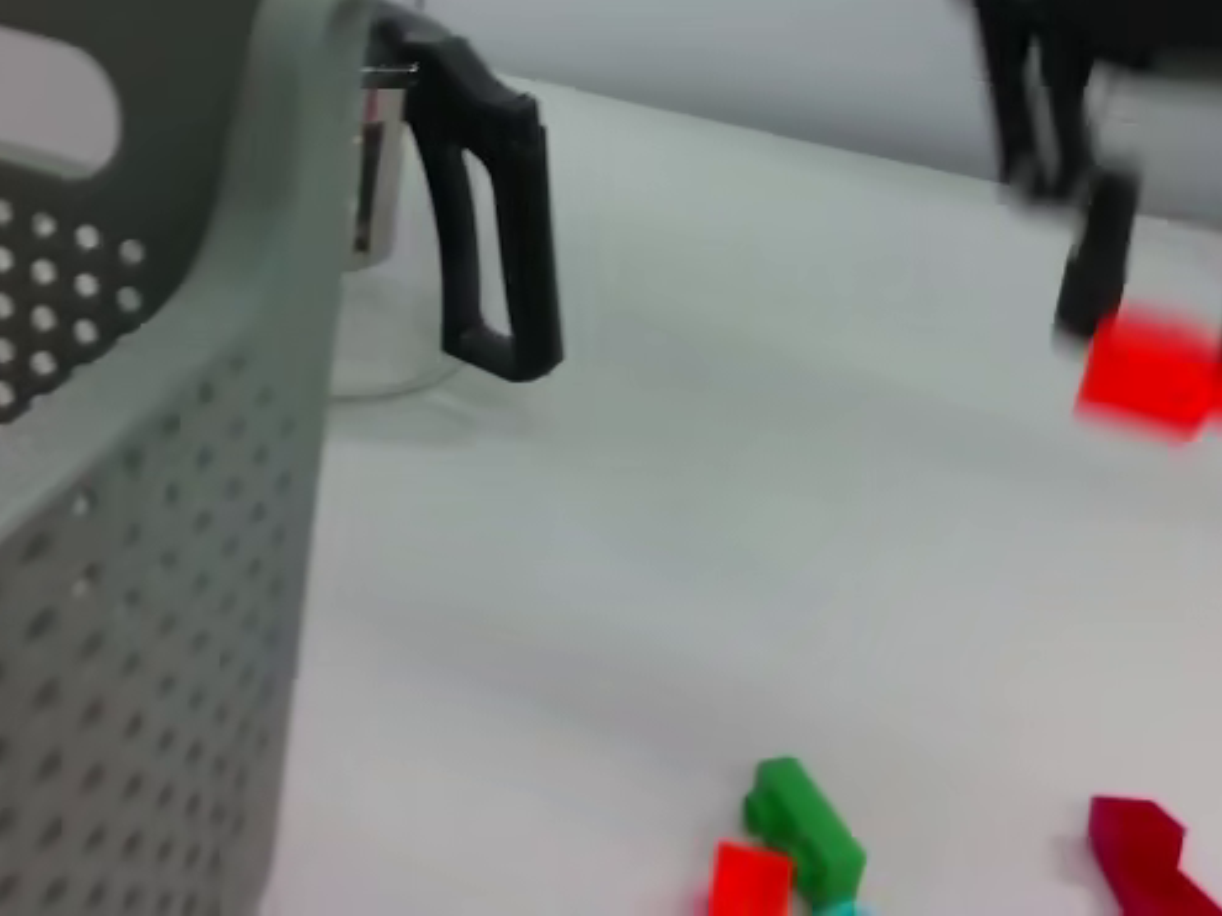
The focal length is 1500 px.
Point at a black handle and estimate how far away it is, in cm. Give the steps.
Location: (462, 112)
Opposite edges: (447, 33), (525, 380)
Size in pixels = sqrt((525 - 447)^2 + (380 - 33)^2) = 356 px
Real size ≈ 10.9 cm
Distance from the camera = focal length * real size / size in pixels = 1500 * 10.9 / 356 = 45.9 cm
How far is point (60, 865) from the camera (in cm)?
18.8
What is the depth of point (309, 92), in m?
0.190
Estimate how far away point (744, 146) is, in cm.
79.6
